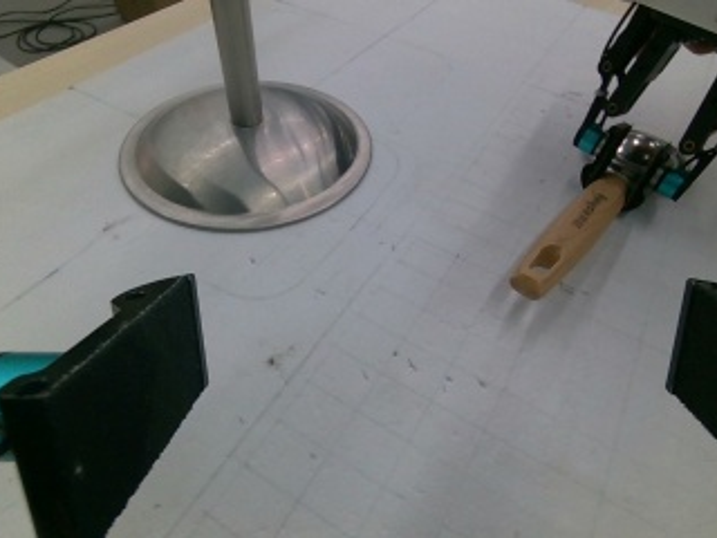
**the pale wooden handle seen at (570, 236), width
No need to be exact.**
2 cm or so.

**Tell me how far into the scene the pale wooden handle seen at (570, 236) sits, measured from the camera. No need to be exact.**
Somewhere near 24 cm.

